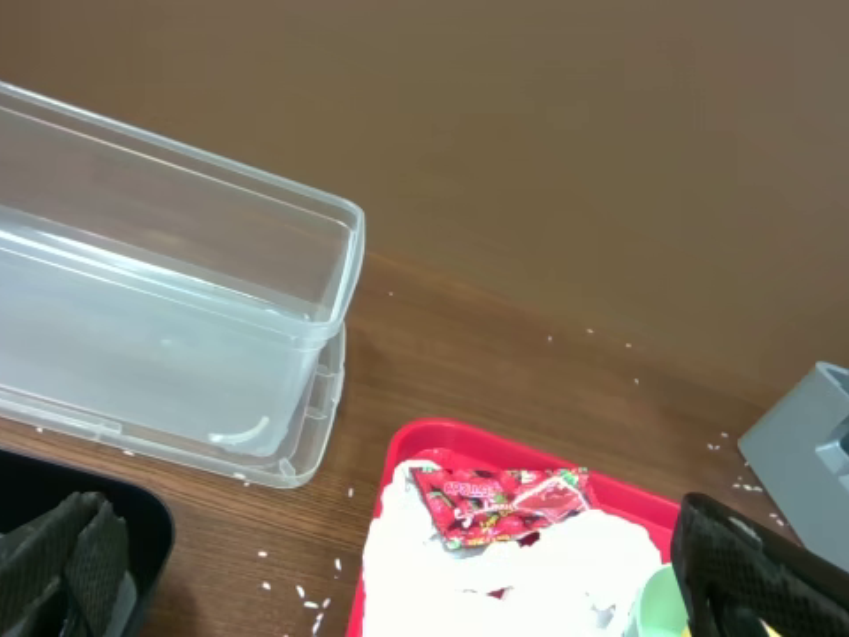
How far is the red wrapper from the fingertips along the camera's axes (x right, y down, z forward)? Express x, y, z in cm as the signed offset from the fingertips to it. (5.5, 7.4, 23.8)
